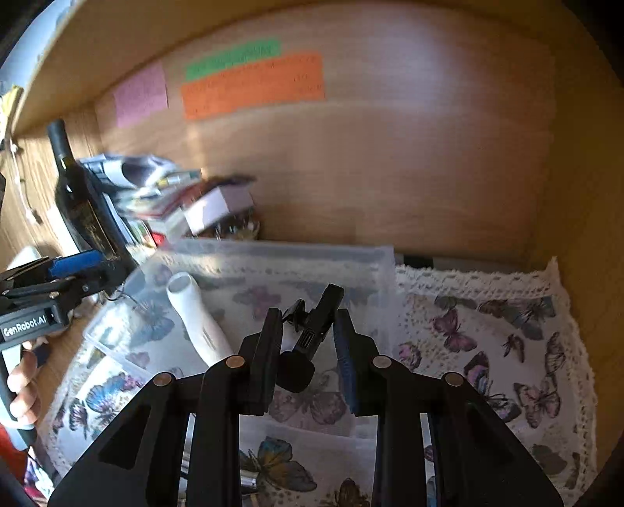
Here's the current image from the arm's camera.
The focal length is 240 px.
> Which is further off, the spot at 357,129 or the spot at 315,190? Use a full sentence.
Looking at the spot at 357,129 and the spot at 315,190, the one further back is the spot at 315,190.
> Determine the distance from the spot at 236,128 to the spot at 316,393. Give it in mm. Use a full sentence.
The straight-line distance between the spot at 236,128 and the spot at 316,393 is 318 mm.
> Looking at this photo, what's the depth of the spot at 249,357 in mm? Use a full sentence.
In camera coordinates, the spot at 249,357 has a depth of 77 mm.
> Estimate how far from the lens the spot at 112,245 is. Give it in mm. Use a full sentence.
The spot at 112,245 has a depth from the camera of 251 mm.
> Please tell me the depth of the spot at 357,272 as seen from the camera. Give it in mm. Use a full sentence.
The depth of the spot at 357,272 is 278 mm.
